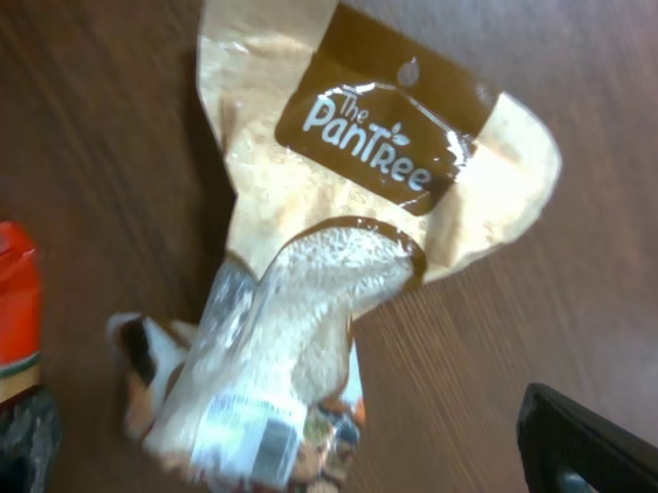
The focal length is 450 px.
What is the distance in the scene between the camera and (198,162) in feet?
0.623

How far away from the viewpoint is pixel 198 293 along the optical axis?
0.664 feet

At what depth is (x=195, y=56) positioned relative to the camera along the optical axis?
181 mm

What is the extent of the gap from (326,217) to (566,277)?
12.6cm

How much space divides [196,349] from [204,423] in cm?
3.6

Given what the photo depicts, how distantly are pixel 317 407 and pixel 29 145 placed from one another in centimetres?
17.1

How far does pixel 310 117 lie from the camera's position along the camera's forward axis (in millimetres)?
161

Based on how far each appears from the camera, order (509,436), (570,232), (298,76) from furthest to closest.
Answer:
(570,232), (298,76), (509,436)

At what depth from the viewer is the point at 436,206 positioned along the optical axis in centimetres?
17.0

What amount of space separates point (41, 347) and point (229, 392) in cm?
10.0

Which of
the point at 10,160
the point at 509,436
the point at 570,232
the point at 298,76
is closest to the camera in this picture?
the point at 509,436

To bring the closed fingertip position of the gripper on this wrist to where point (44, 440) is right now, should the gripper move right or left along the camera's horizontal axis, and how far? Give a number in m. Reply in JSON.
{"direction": "left", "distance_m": 0.044}

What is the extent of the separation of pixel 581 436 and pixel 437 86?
12.8 cm

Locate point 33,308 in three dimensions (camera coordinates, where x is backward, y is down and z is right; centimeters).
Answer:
(-18.3, 2.7, -12.9)

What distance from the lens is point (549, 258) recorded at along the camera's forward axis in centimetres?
21.6

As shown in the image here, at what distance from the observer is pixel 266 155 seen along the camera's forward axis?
159 millimetres

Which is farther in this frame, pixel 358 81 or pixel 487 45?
pixel 487 45

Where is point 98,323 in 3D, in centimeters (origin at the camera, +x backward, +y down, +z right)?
(-20.1, 3.7, -10.9)

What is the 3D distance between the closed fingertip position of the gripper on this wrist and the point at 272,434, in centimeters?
11.1

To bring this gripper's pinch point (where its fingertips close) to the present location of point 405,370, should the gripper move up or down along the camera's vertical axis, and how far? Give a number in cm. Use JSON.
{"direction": "down", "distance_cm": 2.6}

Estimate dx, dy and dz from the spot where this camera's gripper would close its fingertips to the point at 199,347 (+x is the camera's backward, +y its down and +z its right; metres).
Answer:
(-0.070, 0.004, -0.041)

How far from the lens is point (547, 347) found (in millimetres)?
226

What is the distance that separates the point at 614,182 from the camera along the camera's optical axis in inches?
8.30

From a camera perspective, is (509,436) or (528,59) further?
(528,59)

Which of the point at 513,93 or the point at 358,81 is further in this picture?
the point at 513,93

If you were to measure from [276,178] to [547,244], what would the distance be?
0.438 feet

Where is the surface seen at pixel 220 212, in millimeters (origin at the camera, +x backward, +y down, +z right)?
(-196, -15, -49)
